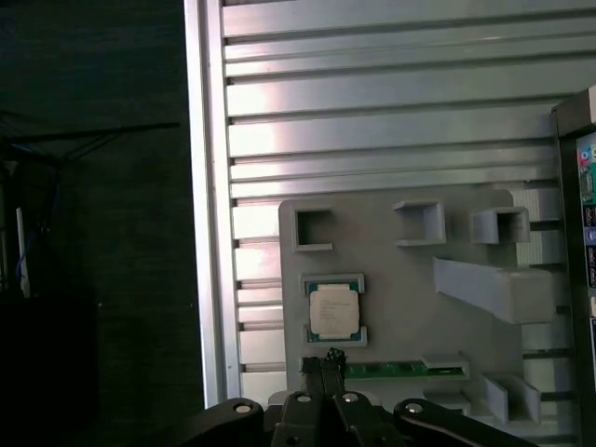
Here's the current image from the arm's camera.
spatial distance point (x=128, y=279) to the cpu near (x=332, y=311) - 107cm
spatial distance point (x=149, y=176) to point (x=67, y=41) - 56cm
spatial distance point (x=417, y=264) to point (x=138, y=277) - 108cm
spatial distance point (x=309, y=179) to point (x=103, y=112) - 116cm
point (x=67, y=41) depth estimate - 126cm
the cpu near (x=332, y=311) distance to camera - 33cm
